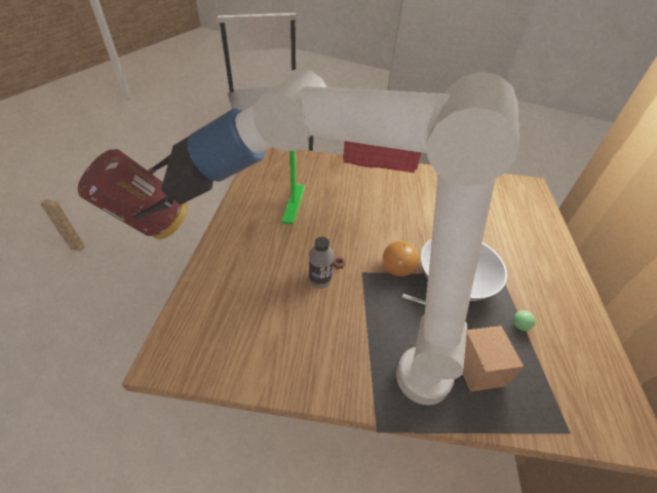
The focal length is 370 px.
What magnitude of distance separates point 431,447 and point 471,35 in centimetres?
180.2

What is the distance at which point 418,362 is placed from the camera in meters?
0.56

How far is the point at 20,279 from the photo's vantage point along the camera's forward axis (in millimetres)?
1722

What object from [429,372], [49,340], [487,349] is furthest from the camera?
[49,340]

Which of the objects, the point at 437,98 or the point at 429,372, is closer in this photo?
the point at 437,98

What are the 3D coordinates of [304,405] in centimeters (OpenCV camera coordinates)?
(-4.1, 27.1, 62.8)

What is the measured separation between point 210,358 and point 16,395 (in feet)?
3.96

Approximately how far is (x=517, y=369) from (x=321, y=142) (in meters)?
2.34

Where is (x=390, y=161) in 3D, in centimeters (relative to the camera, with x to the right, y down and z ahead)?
(14.2, -19.4, 84.4)

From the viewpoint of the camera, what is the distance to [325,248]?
73.1cm

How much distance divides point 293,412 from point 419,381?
0.22 m

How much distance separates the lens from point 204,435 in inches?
50.99

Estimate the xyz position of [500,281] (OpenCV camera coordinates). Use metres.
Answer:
(0.364, 0.075, 0.778)

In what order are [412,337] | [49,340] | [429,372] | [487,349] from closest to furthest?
1. [429,372]
2. [487,349]
3. [412,337]
4. [49,340]

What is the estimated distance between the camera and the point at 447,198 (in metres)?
0.37

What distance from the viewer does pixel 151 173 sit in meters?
0.60

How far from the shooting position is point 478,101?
0.972 feet

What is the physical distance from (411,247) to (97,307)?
4.906 feet

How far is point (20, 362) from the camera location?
4.752 ft

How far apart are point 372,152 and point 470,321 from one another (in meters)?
0.42

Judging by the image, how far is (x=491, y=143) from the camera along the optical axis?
11.94 inches

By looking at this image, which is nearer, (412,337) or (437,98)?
(437,98)

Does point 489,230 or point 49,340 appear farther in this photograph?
point 49,340
